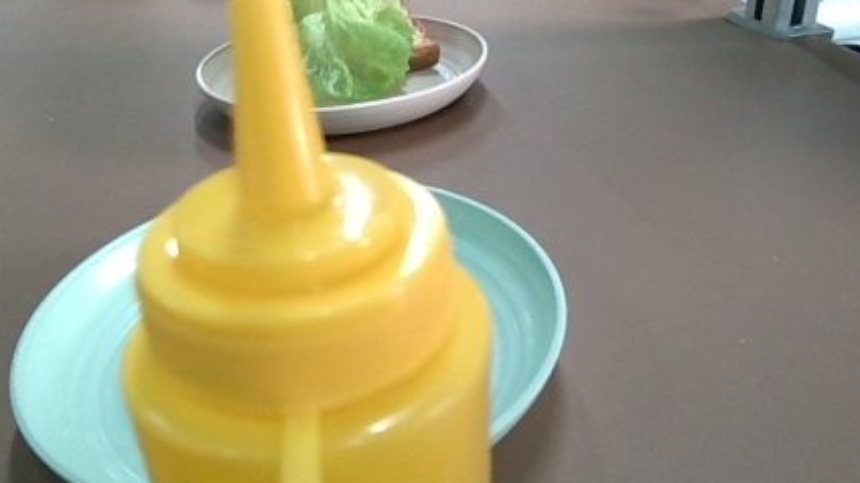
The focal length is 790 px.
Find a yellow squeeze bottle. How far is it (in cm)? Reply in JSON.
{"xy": [309, 360], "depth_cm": 7.9}
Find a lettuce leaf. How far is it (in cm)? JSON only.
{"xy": [353, 25], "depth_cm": 52.9}
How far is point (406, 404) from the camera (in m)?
0.085
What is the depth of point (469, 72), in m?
0.492
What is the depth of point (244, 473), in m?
0.082
